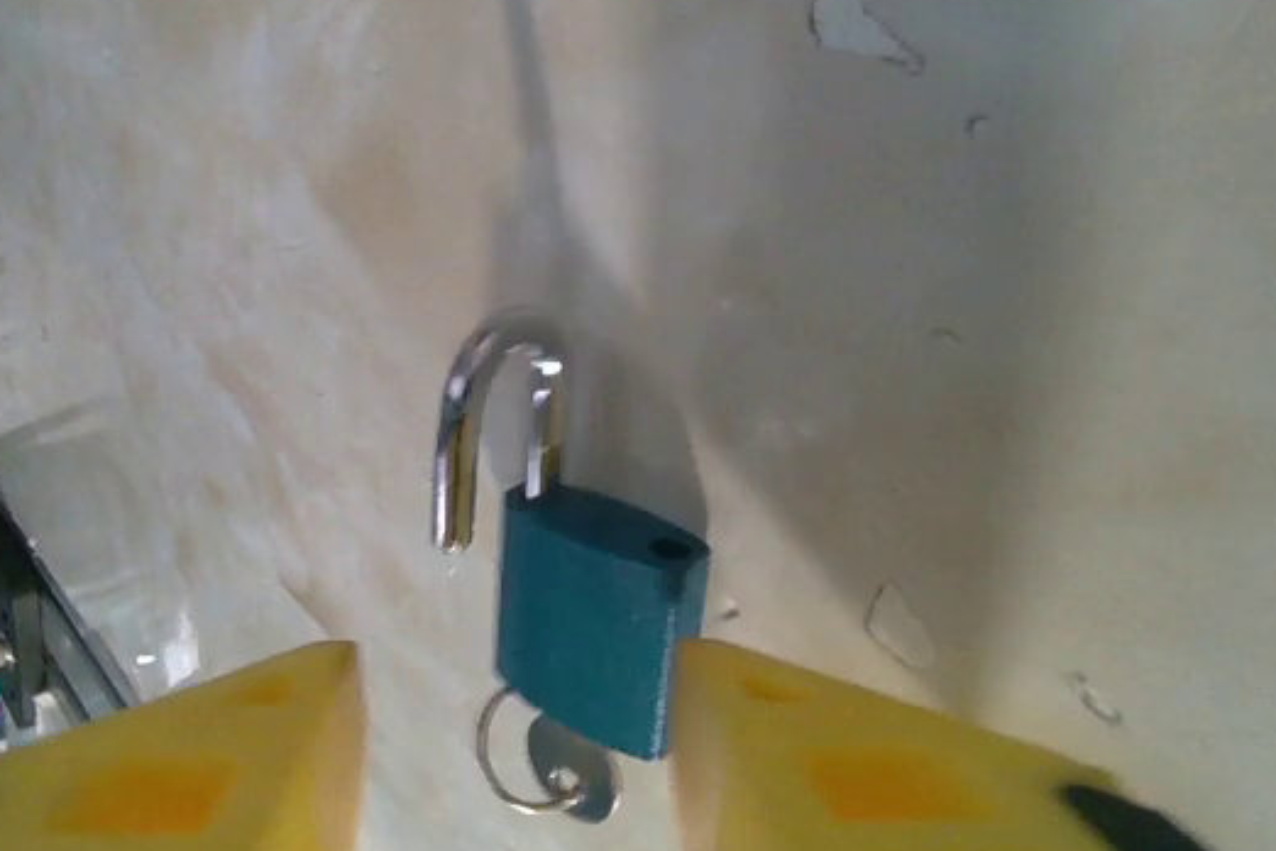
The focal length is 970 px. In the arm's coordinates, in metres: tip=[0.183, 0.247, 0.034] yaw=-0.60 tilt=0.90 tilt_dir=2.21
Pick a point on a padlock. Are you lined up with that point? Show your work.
Padlock: pixel (600, 615)
Spot straight below the gripper: (622, 639)
Gap right in the picture: about -0.003 m
Gap up in the picture: about 0.001 m
Picture right, in the arm's axes = (cos(yaw), sin(yaw)) = (cos(-0.60), sin(-0.60)) = (0.825, -0.565)
Picture up, in the arm's axes = (-sin(yaw), cos(yaw)) = (0.565, 0.825)
Move = gap right * picture right + gap up * picture up = -0.003 * (0.825, -0.565) + 0.001 * (0.565, 0.825) = (-0.002, 0.003) m
Goal = tip + move = (0.183, 0.247) + (-0.002, 0.003) = (0.181, 0.250) m
Distance to move = sqrt((-0.002)^2 + 0.003^2) = 0.004 m
Lined up (within 0.02 m)? 0.004 < 0.02, so yes
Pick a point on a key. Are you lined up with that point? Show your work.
Key: pixel (548, 776)
Spot straight below the gripper: (622, 639)
Gap right in the picture: about -0.021 m
Gap up in the picture: about -0.033 m
Picture right, in the arm's axes = (cos(yaw), sin(yaw)) = (cos(-0.60), sin(-0.60)) = (0.825, -0.565)
Picture up, in the arm's axes = (-sin(yaw), cos(yaw)) = (0.565, 0.825)
Move = gap right * picture right + gap up * picture up = -0.021 * (0.825, -0.565) + (-0.033) * (0.565, 0.825) = (-0.036, -0.015) m
Goal = tip + move = (0.183, 0.247) + (-0.036, -0.015) = (0.147, 0.232) m
Distance to move = sqrt((-0.036)^2 + (-0.015)^2) = 0.039 m
Lined up (within 0.02 m)? 0.039 >= 0.02, so no
